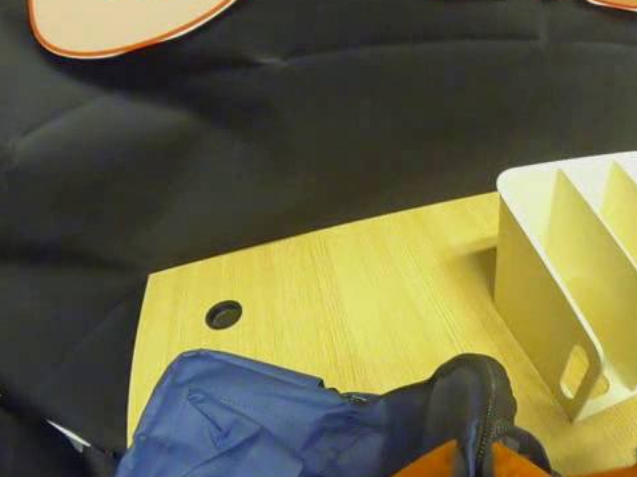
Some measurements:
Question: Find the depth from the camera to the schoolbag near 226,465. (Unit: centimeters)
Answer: The range from the camera to the schoolbag near 226,465 is 28.5 cm.

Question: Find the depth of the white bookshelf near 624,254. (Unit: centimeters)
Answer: The range from the camera to the white bookshelf near 624,254 is 32.3 cm.

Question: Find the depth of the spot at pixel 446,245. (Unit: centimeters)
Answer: The range from the camera to the spot at pixel 446,245 is 59.3 cm.

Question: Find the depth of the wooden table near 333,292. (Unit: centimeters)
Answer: The range from the camera to the wooden table near 333,292 is 56.2 cm.

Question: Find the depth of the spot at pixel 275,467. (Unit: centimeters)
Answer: The range from the camera to the spot at pixel 275,467 is 28.2 cm.

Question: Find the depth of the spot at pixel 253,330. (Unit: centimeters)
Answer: The range from the camera to the spot at pixel 253,330 is 53.8 cm.

